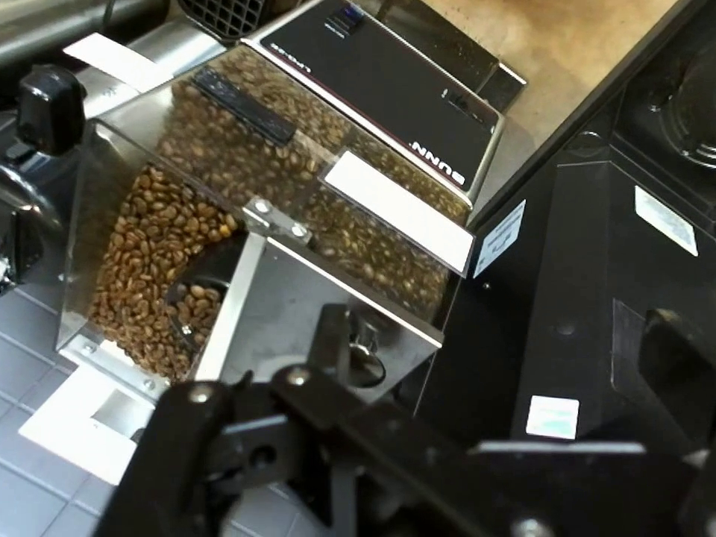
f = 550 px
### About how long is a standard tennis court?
About 23.8 metres

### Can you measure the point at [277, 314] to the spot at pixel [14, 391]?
Around 0.400 metres.

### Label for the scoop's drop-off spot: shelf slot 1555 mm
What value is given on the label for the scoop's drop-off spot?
1555 mm

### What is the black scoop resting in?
The black scoop is resting in the coffee beans inside the clear bin.

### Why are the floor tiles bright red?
They aren't red; they're grey.

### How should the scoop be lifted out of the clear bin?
By its handle, keeping it level

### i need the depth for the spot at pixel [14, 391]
About 0.572 metres.

